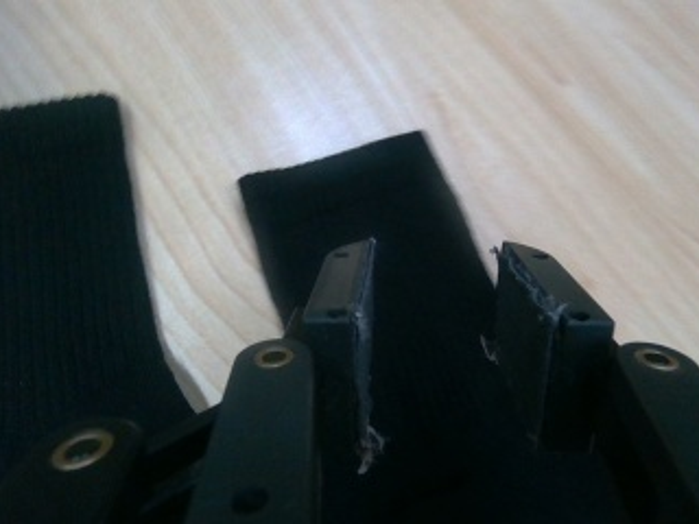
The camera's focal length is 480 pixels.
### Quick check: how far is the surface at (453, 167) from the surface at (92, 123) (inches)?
5.0 inches.

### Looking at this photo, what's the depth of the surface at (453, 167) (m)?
0.181 metres.

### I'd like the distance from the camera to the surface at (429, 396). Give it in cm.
14.3 centimetres.

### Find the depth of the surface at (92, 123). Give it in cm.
16.5 centimetres.

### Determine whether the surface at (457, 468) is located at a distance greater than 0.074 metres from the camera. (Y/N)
Y.

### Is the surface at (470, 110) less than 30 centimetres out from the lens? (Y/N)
Y.

